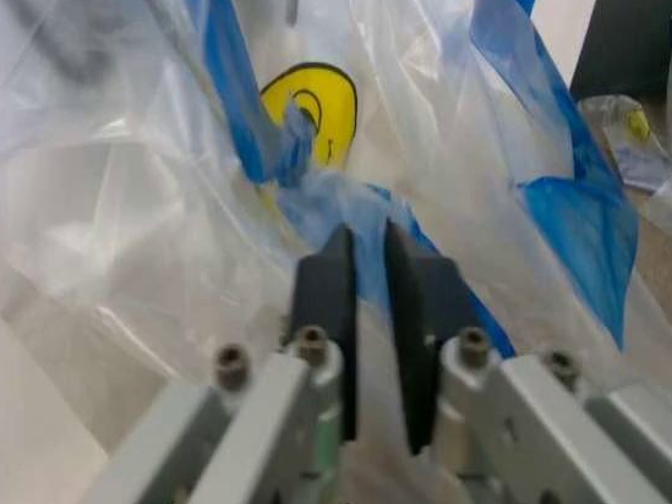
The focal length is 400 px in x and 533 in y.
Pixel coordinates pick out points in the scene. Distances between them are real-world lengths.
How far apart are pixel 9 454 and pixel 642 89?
3.650 feet

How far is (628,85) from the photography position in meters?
0.85

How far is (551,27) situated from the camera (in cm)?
47.8

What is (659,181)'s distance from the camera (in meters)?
0.71

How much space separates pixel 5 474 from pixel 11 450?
0.85 inches

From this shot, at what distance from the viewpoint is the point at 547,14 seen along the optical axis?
1.521 ft

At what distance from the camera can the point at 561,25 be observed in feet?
1.59

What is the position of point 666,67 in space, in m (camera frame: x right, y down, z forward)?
(0.694, -0.290, 0.831)

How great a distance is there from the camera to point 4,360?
291 millimetres

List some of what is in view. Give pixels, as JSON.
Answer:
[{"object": "bag", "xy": [313, 138]}]

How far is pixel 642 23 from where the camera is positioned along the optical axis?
2.863 feet

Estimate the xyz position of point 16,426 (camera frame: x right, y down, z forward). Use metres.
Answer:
(-0.259, 0.106, 0.321)

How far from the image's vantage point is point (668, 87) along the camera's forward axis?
0.76 meters
